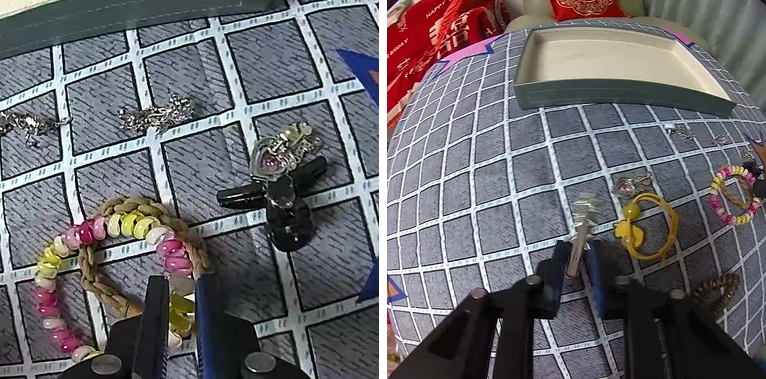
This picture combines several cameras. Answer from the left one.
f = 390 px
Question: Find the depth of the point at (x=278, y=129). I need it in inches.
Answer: About 6.1 inches.

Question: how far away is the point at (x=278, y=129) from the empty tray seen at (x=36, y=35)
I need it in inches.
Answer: About 4.8 inches.

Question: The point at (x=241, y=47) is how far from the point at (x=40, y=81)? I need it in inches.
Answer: About 3.8 inches.

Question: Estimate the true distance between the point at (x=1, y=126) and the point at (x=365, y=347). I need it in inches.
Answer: About 7.5 inches.

